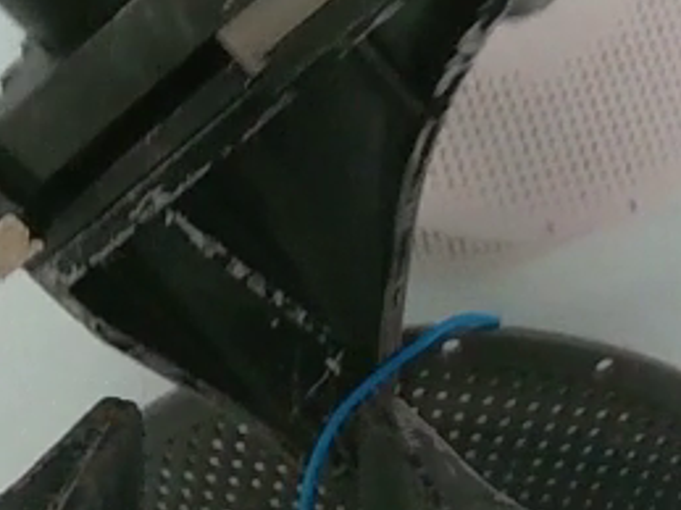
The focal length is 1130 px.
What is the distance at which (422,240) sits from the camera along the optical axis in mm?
415

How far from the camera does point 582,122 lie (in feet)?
1.20

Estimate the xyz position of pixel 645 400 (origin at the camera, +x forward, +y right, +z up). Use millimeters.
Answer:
(221, 58, -28)

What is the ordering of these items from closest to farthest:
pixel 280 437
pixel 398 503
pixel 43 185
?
pixel 398 503
pixel 43 185
pixel 280 437

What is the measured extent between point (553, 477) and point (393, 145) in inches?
3.44

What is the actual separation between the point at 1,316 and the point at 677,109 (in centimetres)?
23.1

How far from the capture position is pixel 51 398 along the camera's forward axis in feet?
1.21

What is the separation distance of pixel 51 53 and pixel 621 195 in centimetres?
24.2

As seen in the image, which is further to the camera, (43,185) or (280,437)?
(280,437)

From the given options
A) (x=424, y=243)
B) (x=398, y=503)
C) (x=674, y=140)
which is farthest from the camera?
(x=424, y=243)

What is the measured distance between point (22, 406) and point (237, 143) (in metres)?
0.22

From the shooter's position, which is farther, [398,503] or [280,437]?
[280,437]

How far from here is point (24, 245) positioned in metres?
0.15

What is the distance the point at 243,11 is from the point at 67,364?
24.8 cm

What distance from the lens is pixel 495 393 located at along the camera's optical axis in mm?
218

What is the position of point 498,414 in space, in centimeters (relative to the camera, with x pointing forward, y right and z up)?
(22.1, 3.0, -3.1)

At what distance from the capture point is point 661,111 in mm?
375

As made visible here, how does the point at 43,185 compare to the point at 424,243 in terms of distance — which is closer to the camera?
the point at 43,185

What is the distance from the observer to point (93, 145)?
15.5 cm

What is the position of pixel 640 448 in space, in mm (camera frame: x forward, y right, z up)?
(227, 59, -38)

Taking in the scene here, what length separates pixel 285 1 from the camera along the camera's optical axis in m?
0.15

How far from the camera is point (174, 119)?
0.521 ft

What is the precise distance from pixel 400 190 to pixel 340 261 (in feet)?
0.05
